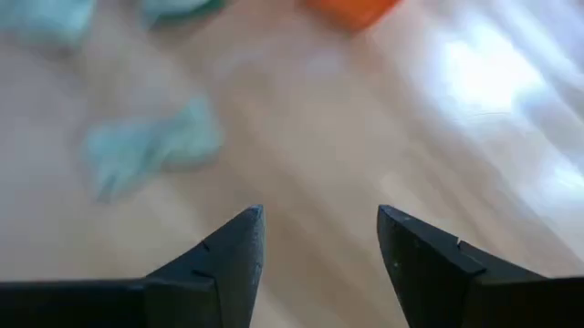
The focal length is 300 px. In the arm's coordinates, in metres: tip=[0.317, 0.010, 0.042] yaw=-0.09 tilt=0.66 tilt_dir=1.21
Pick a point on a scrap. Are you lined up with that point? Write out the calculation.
Scrap: pixel (151, 150)
Going straight down, the gripper lands at: (294, 225)
Error right in the picture ~ -0.077 m
Error up in the picture ~ 0.036 m
Picture right, in the arm's axes = (cos(yaw), sin(yaw)) = (cos(-0.09), sin(-0.09)) = (0.996, -0.090)
Picture up, in the arm's axes = (-sin(yaw), cos(yaw)) = (0.090, 0.996)
Move = error right * picture right + error up * picture up = -0.077 * (0.996, -0.090) + 0.036 * (0.090, 0.996) = (-0.073, 0.043) m
Goal = tip + move = (0.317, 0.010) + (-0.073, 0.043) = (0.244, 0.053) m
Length of the move = sqrt((-0.073)**2 + 0.043**2) = 0.085 m
Lined up (within 0.02 m)? 0.085 >= 0.02, so no
